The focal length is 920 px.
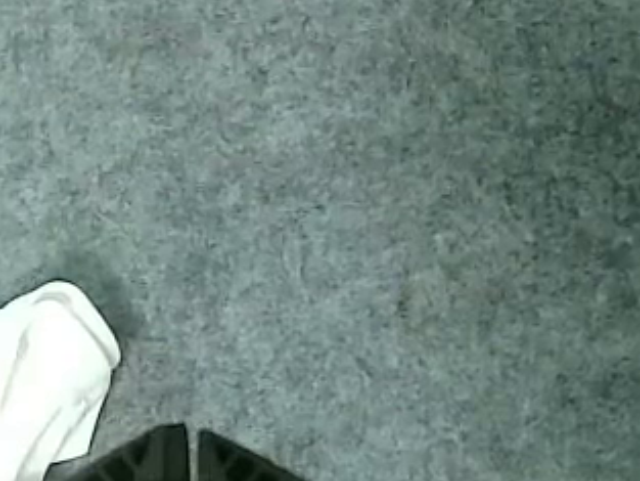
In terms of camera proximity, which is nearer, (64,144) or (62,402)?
(62,402)

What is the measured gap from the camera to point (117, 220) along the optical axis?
0.295m

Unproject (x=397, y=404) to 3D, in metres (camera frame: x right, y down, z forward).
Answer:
(0.024, 0.050, 0.283)

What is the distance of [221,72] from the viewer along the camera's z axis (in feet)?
0.976

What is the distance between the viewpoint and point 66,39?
0.303 meters

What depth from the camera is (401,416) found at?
11.13 inches

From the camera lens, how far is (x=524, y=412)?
280 millimetres

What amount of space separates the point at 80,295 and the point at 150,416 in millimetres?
45

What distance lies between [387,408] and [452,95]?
0.322 ft

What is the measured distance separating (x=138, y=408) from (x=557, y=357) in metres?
0.130

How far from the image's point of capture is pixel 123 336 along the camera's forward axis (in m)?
0.291

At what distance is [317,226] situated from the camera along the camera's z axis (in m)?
0.290

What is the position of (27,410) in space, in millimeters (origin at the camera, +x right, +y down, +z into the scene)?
(-87, 51, 268)

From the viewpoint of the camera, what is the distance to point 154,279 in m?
0.292

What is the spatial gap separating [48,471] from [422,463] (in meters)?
0.118

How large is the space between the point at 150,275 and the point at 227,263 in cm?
2.6

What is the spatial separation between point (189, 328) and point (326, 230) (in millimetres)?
53

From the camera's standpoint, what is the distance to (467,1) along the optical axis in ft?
0.965

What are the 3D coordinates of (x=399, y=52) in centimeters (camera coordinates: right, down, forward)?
(2.4, -5.8, 29.4)
